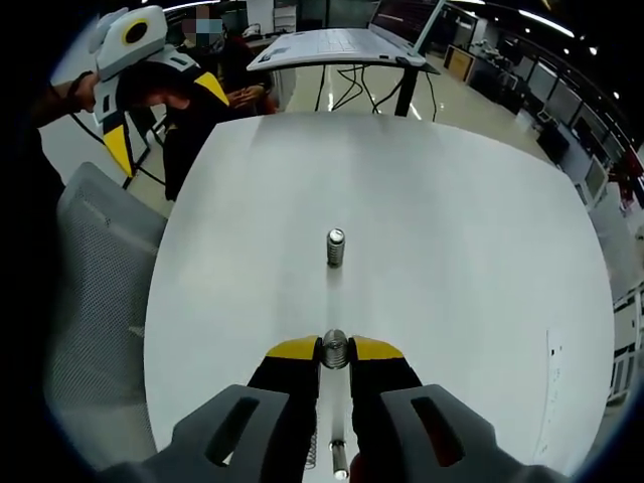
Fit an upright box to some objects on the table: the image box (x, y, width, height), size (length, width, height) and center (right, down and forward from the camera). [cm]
1. silver metal cylinder: [327, 228, 18, 40]; [1.3, 1.2, 5.8]; [1.2, 1.0, 19.7] cm

